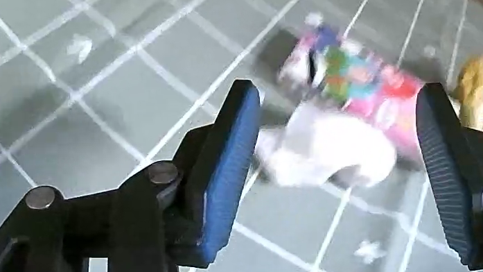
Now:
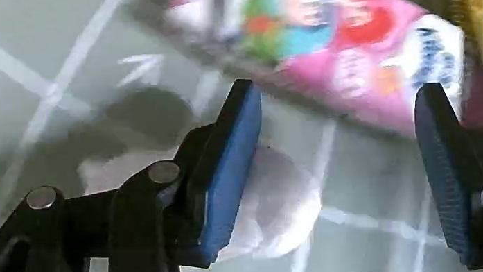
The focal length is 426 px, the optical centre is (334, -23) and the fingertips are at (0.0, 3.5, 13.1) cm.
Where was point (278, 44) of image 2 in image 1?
[346, 92]
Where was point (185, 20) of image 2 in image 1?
[292, 73]
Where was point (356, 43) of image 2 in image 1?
[393, 95]
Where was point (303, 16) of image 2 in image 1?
[361, 78]
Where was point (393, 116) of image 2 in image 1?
[406, 144]
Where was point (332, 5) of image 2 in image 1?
[379, 74]
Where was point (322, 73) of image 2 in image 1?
[369, 111]
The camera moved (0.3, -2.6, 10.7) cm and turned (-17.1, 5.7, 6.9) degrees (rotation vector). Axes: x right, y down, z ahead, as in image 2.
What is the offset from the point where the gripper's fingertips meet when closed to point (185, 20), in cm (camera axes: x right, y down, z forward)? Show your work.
In image 1: (292, 73)
Lens distortion: too large to triangulate
Depth by eye ≈ 13.4 cm
Right of the camera ≈ -4.9 cm
Down from the camera ≈ 1.4 cm
From the fingertips = (right, down, depth) - fingertips = (-4.9, 1.4, 13.4) - (0.0, 3.5, 13.1) = (-4.9, -2.1, 0.3) cm
Would closing now pinch that exact spot? no
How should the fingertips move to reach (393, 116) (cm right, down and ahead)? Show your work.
In image 1: (406, 144)
Lens distortion: too large to triangulate
Depth by eye ≈ 14.5 cm
Right of the camera ≈ 2.1 cm
Down from the camera ≈ 4.9 cm
From the fingertips = (right, down, depth) - fingertips = (2.1, 4.9, 14.5) - (0.0, 3.5, 13.1) = (2.1, 1.4, 1.4) cm
Would closing now pinch that exact spot? maybe
